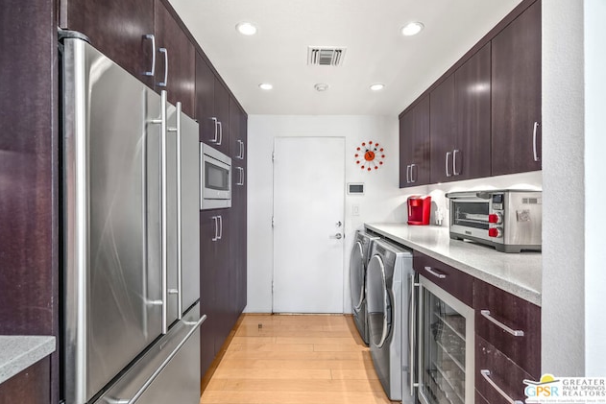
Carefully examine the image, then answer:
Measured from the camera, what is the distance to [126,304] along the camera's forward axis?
1.04 m

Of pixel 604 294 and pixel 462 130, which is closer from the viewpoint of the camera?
pixel 604 294

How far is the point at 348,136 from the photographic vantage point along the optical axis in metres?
3.60

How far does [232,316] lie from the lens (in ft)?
9.52

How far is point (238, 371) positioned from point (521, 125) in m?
2.39

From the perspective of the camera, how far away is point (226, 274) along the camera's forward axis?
8.60 feet

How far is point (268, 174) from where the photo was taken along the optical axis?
360cm

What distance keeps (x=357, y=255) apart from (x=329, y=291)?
69 centimetres

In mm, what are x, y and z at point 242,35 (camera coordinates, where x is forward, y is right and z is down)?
(1861, -355, -983)

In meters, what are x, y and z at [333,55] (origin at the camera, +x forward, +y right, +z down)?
(2.10, 0.20, -0.98)

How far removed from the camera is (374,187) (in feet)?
11.8

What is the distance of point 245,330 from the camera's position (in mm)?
3095

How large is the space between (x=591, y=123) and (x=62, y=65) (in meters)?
1.28

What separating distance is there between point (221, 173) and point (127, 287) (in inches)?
58.3

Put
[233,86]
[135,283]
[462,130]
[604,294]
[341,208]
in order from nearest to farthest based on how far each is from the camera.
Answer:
[604,294] < [135,283] < [462,130] < [233,86] < [341,208]

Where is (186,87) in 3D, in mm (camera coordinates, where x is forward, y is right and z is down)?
(1769, -649, -638)

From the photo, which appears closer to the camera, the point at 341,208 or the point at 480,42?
the point at 480,42

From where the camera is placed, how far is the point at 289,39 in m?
1.90

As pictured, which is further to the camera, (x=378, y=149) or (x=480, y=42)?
(x=378, y=149)

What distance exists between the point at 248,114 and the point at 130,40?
244cm

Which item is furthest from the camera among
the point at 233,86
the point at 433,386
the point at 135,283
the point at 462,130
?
the point at 233,86

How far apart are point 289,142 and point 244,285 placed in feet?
5.49

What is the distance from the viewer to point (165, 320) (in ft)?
4.15
